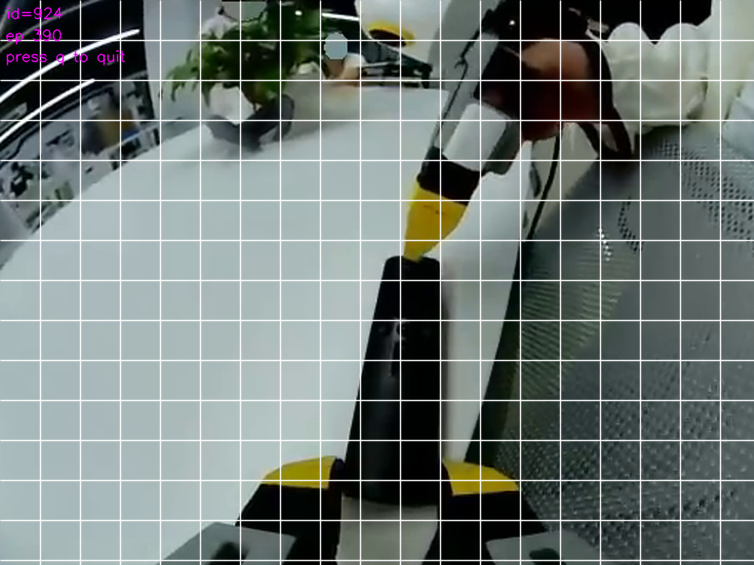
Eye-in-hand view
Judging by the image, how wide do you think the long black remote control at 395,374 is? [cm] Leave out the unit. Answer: 4
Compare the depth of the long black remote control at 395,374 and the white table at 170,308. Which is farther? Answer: white table
